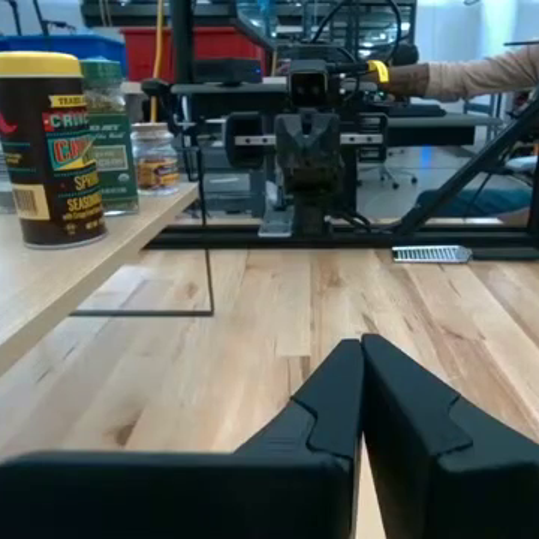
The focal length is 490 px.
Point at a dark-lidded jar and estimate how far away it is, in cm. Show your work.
Pixel: (110, 125)
Opposite edges: (100, 59), (122, 213)
Apparent size = √((122 - 100)² + (213 - 59)²) = 156 px
True size ≈ 11.1 cm
Distance = focal length × true size / apparent size = 490 × 11.1 / 156 = 34.9 cm
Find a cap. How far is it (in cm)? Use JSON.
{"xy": [3, 65], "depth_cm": 26.2}
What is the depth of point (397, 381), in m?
0.08
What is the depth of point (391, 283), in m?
0.59
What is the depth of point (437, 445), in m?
0.06
